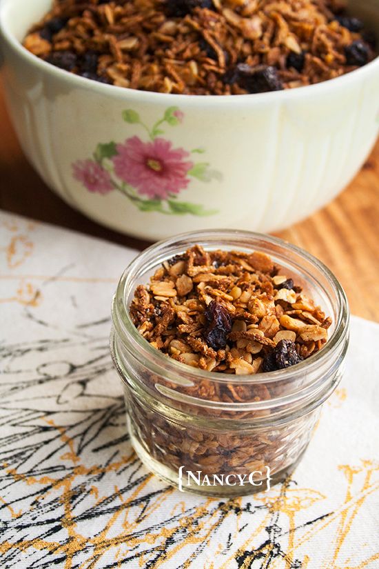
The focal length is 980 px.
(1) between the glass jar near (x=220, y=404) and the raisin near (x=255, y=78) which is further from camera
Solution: The raisin
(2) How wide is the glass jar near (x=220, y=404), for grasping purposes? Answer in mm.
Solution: 66 millimetres
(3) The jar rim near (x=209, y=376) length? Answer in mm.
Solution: 70 millimetres
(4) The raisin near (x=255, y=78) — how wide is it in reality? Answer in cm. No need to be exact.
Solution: 1 centimetre
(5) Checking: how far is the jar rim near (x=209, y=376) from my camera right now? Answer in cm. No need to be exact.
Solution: 28 centimetres
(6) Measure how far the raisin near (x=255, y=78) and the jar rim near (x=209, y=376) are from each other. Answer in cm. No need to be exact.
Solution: 13 centimetres
